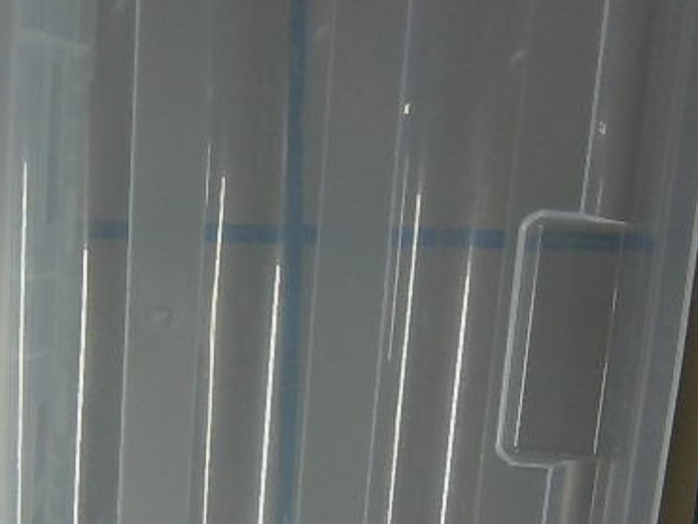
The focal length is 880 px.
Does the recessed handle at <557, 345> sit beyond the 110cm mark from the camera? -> no
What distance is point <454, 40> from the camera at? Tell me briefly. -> About 46.6cm.
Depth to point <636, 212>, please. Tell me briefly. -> 48.1cm, roughly.
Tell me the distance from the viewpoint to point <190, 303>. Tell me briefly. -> Approximately 47.1cm.
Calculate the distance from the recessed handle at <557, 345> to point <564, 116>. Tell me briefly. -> Around 12.3cm.
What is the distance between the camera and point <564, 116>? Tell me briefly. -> About 47.3cm from the camera.
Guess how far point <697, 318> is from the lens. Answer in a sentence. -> It's 49.0cm away.
